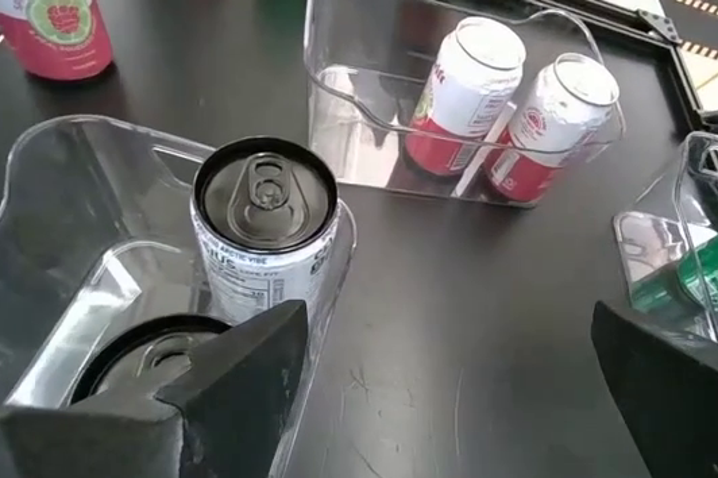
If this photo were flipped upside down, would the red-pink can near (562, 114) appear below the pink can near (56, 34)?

no

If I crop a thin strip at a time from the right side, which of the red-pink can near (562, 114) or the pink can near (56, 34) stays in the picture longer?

the pink can

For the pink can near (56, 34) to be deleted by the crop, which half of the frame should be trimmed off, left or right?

left

